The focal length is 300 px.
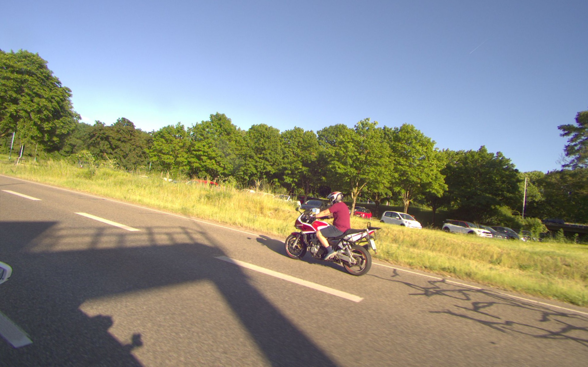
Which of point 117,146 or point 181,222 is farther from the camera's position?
point 117,146

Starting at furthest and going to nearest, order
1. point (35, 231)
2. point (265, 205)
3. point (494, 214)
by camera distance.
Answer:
point (494, 214), point (265, 205), point (35, 231)

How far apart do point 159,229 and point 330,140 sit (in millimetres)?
49755

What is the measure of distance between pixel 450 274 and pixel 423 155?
3146 centimetres

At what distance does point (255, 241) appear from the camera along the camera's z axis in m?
8.94

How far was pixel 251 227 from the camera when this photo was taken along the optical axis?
11131mm

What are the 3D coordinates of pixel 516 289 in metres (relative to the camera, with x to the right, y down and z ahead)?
(5.11, 2.18, 6.99)

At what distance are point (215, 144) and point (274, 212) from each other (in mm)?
37439

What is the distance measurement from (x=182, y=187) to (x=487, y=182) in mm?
40161

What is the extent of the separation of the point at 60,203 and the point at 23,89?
31337mm

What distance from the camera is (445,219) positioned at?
174ft

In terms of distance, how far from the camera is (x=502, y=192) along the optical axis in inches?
1656

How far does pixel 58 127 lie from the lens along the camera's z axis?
37.0 metres

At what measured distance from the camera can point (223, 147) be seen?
47905 millimetres

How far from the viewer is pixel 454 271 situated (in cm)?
778

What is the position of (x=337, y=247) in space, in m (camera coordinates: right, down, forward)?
(0.90, 1.14, 6.38)

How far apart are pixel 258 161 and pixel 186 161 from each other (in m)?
15.4

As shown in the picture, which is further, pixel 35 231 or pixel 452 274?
pixel 452 274

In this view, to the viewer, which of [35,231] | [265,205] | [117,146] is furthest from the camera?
[117,146]

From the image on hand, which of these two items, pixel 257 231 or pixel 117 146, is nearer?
pixel 257 231

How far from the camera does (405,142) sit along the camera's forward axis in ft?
124

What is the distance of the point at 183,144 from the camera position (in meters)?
52.2

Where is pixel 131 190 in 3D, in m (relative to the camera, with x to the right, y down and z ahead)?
(-9.96, -0.05, 18.40)
